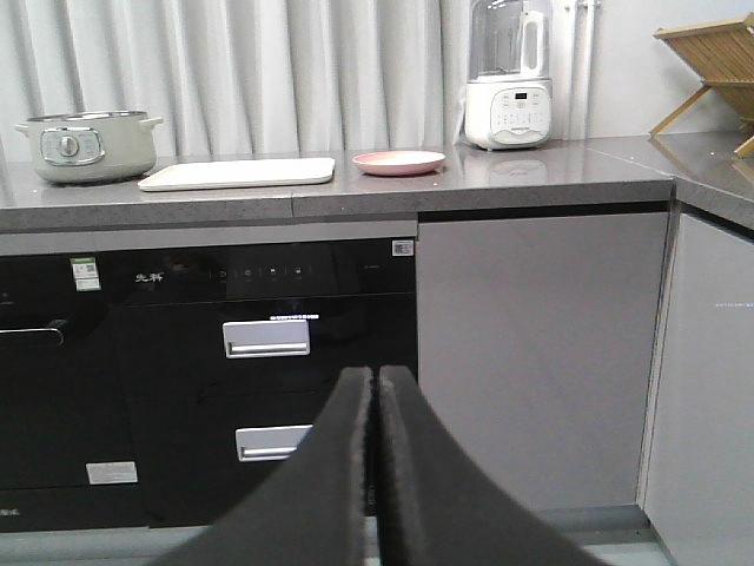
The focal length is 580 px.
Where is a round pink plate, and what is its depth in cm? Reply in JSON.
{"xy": [430, 162], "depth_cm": 116.3}
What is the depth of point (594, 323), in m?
1.132
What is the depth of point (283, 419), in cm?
119.9
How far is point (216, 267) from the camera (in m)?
1.090
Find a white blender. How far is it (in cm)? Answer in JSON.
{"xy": [509, 87], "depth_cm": 139.4}
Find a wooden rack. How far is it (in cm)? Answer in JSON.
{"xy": [715, 47], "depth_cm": 129.9}
